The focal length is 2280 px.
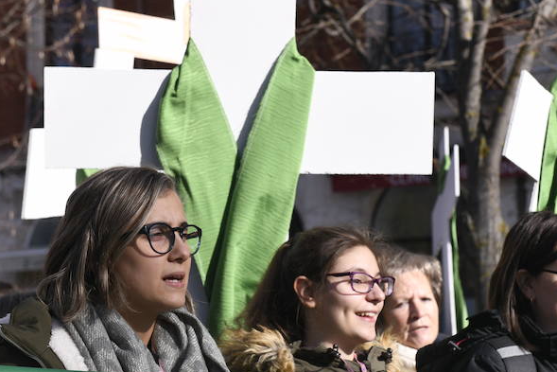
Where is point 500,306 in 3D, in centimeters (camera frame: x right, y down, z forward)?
(61, 33, 630)

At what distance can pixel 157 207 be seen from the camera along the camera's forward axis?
202 inches

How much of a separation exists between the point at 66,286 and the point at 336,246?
4.32ft

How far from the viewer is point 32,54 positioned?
1144 inches

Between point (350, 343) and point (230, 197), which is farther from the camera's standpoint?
point (230, 197)

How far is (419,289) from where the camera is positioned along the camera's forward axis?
28.1 feet

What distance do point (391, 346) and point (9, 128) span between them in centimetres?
2442

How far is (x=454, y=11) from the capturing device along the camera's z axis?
16.0m

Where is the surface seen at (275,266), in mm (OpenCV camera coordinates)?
(-8, 224, 6353)

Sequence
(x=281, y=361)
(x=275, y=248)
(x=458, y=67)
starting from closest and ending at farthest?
(x=281, y=361) < (x=275, y=248) < (x=458, y=67)

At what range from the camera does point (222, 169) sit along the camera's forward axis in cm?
730

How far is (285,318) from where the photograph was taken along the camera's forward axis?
622cm

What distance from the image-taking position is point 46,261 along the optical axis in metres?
5.11

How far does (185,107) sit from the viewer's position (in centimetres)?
719

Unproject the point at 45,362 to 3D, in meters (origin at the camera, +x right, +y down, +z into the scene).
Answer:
(-0.47, 0.36, 4.65)

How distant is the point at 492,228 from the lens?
14.8 meters

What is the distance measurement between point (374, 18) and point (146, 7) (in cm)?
512

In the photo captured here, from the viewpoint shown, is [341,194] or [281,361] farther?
[341,194]

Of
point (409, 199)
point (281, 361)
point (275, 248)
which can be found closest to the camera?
point (281, 361)

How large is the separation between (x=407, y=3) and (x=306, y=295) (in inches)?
720

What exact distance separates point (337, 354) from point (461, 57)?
31.3 ft

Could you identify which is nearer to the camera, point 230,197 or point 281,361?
point 281,361

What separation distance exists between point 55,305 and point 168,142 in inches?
90.2
